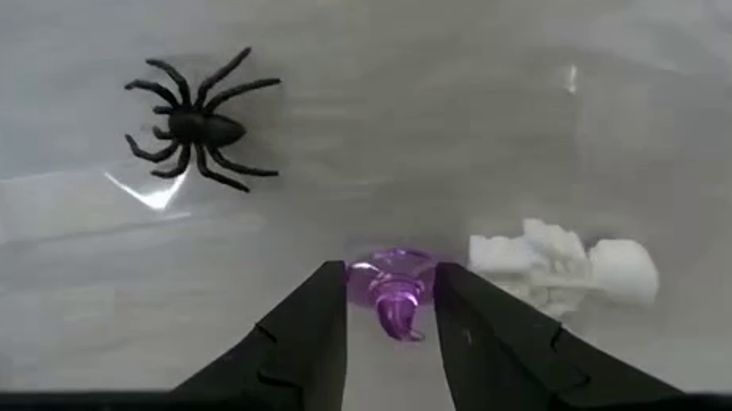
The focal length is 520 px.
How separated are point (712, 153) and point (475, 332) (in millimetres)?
58

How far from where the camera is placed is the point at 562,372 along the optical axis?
6.4 cm

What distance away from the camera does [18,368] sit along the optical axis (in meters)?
0.137

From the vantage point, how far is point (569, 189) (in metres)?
0.103

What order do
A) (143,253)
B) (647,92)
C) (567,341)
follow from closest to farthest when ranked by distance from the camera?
(567,341) < (647,92) < (143,253)

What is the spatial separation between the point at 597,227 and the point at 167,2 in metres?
0.096

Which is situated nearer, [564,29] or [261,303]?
[564,29]

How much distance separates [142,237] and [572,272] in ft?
0.309

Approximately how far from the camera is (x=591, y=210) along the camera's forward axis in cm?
10.4

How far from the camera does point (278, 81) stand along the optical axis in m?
0.100

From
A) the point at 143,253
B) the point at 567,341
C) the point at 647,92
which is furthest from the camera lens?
the point at 143,253

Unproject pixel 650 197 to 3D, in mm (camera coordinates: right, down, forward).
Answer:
(55, -2, 102)

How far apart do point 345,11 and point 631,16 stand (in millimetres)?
51

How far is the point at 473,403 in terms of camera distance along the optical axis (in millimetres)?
85

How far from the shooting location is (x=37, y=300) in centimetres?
12.7

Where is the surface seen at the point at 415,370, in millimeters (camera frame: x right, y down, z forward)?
(12, 39, 123)

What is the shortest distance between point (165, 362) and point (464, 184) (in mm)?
87

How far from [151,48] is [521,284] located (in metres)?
0.088

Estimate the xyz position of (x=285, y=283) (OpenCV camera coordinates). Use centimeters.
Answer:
(-1.9, 1.8, 11.8)

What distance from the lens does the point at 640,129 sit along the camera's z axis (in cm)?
9.7

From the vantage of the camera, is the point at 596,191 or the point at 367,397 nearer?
the point at 596,191

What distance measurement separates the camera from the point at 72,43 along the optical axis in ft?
0.334

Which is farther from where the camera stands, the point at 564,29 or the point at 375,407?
the point at 375,407
